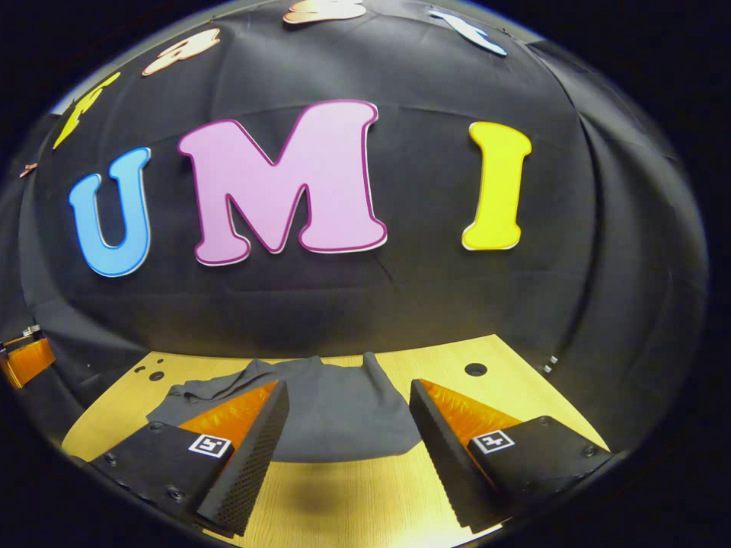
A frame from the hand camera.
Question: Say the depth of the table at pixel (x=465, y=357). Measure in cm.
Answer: 57 centimetres

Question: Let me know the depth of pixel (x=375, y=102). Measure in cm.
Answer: 32 centimetres

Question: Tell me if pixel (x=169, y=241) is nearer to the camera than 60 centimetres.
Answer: yes

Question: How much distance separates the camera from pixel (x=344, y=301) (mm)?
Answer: 502 millimetres

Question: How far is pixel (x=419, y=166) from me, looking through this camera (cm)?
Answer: 39 centimetres

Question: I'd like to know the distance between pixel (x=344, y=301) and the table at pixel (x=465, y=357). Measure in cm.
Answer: 36 centimetres

